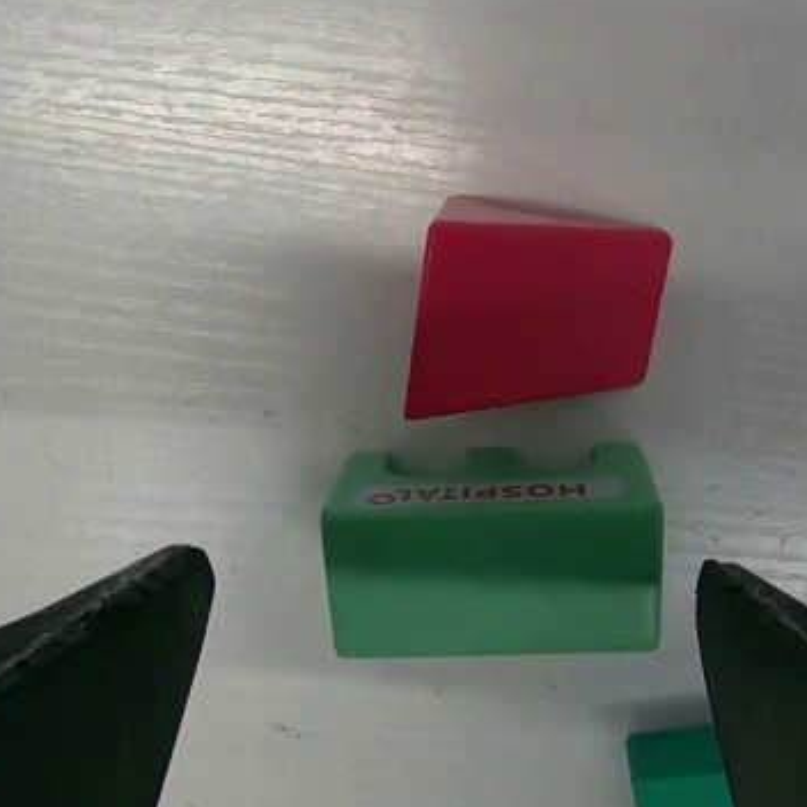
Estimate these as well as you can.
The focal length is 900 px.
Seen from the camera, is the motion right or left when the hand shifts sideways from where the green HOSPITAL block @ (x=489, y=551) is to where the flat green block @ (x=684, y=803) is?
right
Imagine a barrier running down the left edge of the frame. Which would be nearer to it sideways, the flat green block @ (x=684, y=803) or the red roof block @ (x=537, y=306)?
the red roof block
After applying np.flipud to the image, which would appear lower, the red roof block @ (x=537, y=306) or the flat green block @ (x=684, y=803)?
the red roof block
